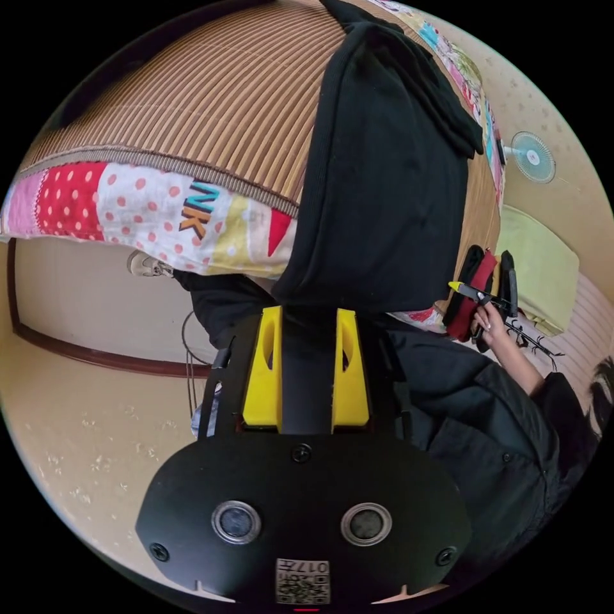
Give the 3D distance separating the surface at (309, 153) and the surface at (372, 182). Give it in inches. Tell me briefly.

Just about 3.8 in.

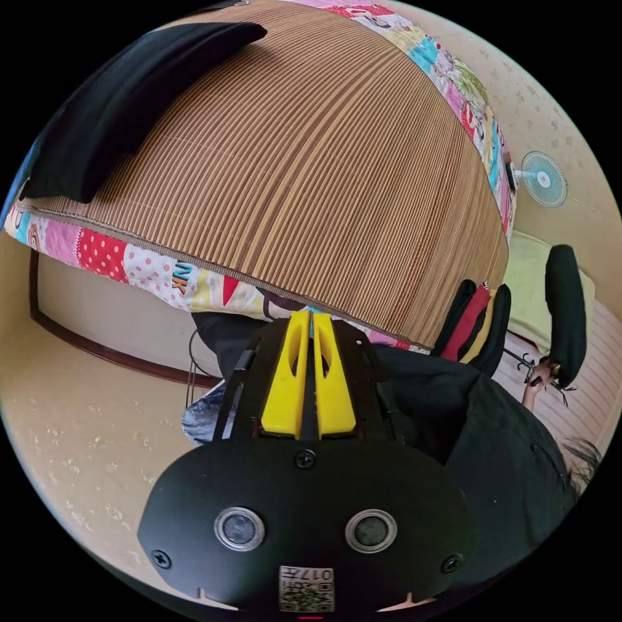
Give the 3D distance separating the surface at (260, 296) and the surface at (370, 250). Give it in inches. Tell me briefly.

Just about 9.4 in.

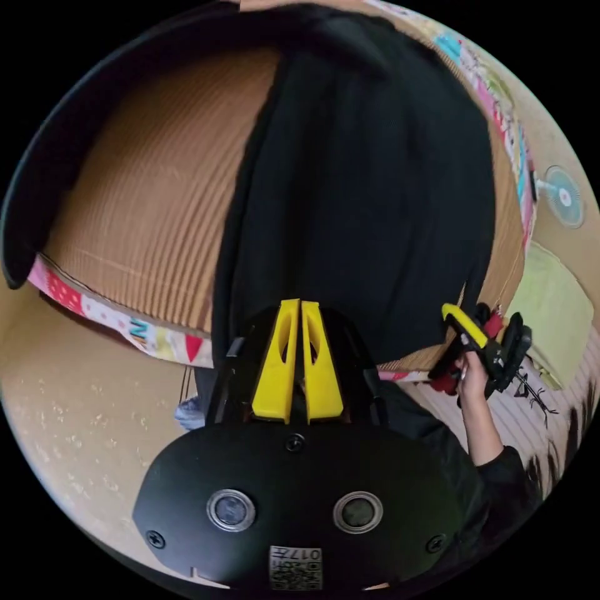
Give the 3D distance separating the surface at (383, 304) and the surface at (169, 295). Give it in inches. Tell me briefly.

Just about 11.2 in.

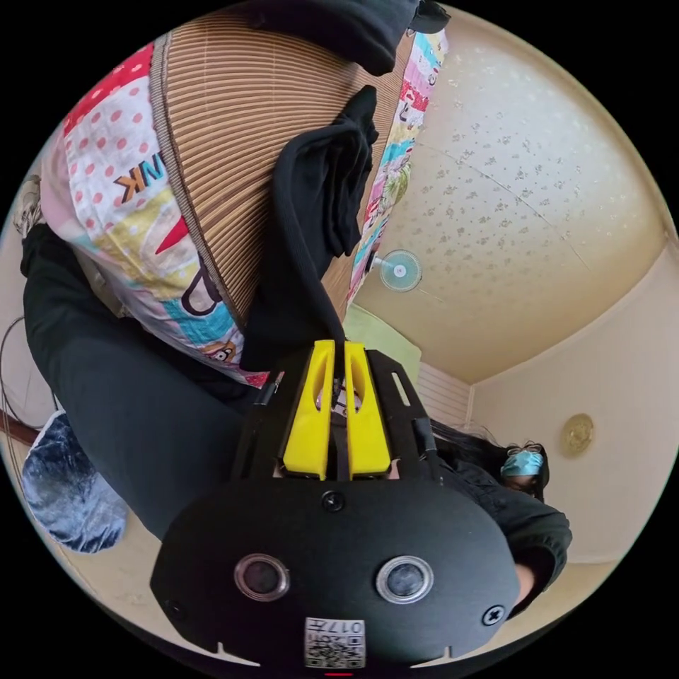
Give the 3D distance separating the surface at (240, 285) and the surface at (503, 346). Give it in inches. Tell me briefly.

Just about 119.0 in.

